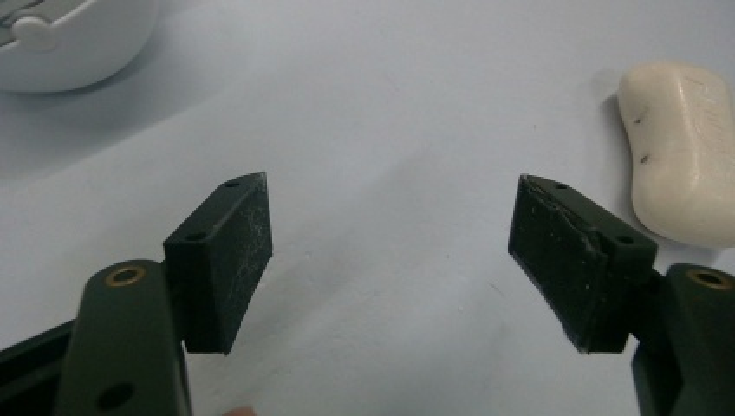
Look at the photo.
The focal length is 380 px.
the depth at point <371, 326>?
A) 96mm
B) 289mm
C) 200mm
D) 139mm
D
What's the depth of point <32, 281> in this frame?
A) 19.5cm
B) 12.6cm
B
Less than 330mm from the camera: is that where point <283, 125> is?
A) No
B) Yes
B
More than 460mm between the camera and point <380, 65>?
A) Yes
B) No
B
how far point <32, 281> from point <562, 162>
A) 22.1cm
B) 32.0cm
A
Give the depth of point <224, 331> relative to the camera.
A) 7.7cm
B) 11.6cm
A
